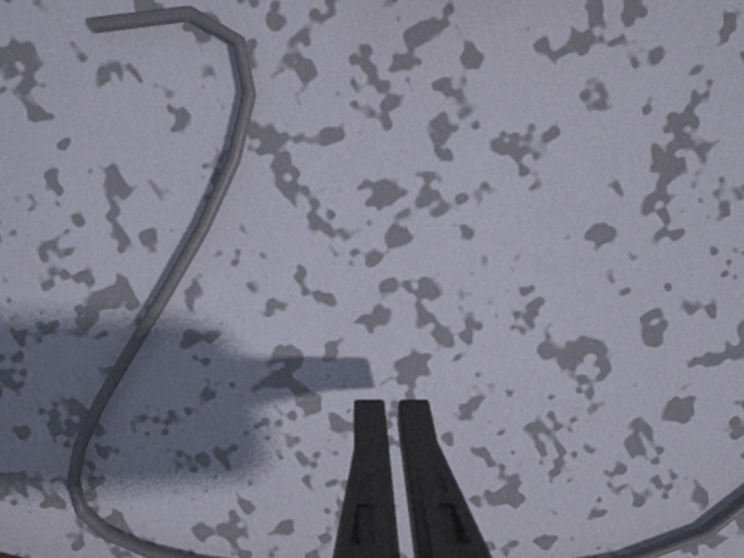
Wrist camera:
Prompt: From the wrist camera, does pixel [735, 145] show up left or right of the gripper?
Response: Right

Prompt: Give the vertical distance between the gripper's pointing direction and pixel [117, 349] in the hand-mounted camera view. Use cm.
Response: Up by 0.5 centimetres

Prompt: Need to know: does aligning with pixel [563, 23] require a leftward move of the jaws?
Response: No

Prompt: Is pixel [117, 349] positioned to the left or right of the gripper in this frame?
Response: Left

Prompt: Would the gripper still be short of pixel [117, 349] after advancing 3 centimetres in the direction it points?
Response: No

